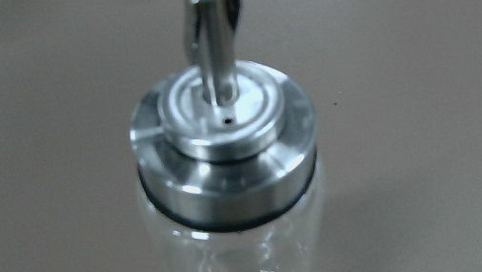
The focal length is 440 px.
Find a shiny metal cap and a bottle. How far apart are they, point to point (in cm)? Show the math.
Shiny metal cap: at (223, 132), depth ≈ 10.8 cm
Bottle: at (230, 184), depth ≈ 10.9 cm
Gap in the image plane ≈ 1.3 cm
Depth gap = 10.9 - 10.8 = 0.1 cm
Total distance = √(gap in the image plane² + depth gap²) = √(1.3² + 0.1²) = 1.3 cm
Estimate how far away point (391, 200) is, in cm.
29.9
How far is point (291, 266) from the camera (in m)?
0.151
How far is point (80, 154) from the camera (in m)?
0.324
